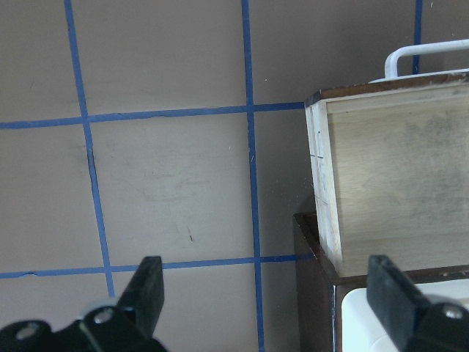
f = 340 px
Along the tool axis, the handle sits beyond the tool tip by 22.7 centimetres.
Aiming the tool tip at the handle without moving forward requires 20.2 centimetres to the right and 12.9 centimetres up.
